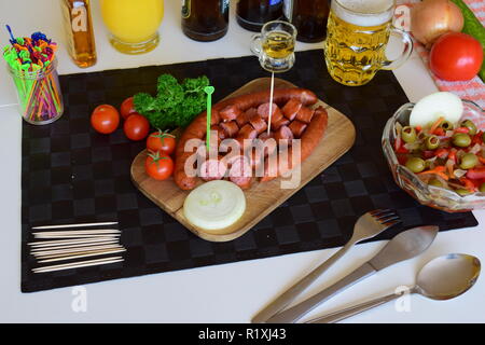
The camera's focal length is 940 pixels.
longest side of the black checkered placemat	413 millimeters.
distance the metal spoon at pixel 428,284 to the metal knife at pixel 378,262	46 millimeters.
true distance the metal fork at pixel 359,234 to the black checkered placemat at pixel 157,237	177 millimeters.
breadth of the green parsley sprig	70 millimeters.
